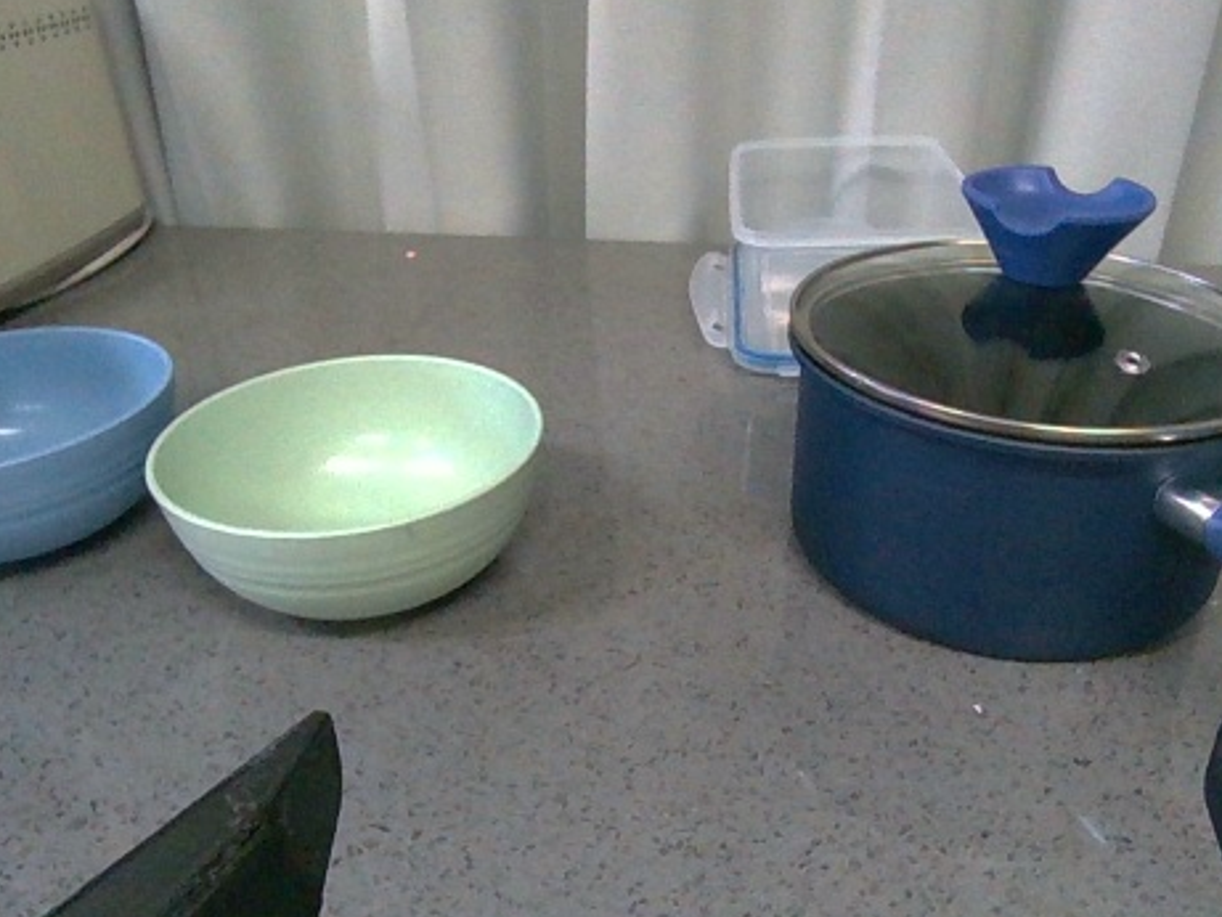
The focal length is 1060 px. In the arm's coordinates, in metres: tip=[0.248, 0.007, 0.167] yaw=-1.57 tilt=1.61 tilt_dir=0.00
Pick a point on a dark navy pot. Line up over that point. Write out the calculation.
Dark navy pot: pixel (1035, 470)
Where the gripper would land: below the image
Gap right in the image ≈ 0.095 m
Gap up in the image ≈ 0.195 m
Image right, in the arm's axes = (cos(yaw), sin(yaw)) = (cos(-1.57), sin(-1.57)) = (0.001, -1.000)
Image up, in the arm's axes = (-sin(yaw), cos(yaw)) = (1.000, 0.001)
Move = gap right × image right + gap up × image up = 0.095 × (0.001, -1.000) + 0.195 × (1.000, 0.001) = (0.195, -0.095) m
Goal = tip + move = (0.248, 0.007) + (0.195, -0.095) = (0.443, -0.088) m
Length of the move = √(0.195² + (-0.095)²) = 0.217 m
Lined up already (within 0.02 m)? 0.217 ≥ 0.02, so no
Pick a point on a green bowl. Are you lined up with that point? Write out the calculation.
Green bowl: pixel (345, 481)
Where the gripper would land: below the image
Gap right in the image ≈ -0.140 m
Gap up in the image ≈ 0.298 m
Image right, in the arm's axes = (cos(yaw), sin(yaw)) = (cos(-1.57), sin(-1.57)) = (0.001, -1.000)
Image up, in the arm's axes = (-sin(yaw), cos(yaw)) = (1.000, 0.001)
Move = gap right × image right + gap up × image up = -0.140 × (0.001, -1.000) + 0.298 × (1.000, 0.001) = (0.298, 0.140) m
Goal = tip + move = (0.248, 0.007) + (0.298, 0.140) = (0.546, 0.147) m
Length of the move = √(0.298² + 0.140²) = 0.329 m
Lined up (within 0.02 m)? 0.329 ≥ 0.02, so no
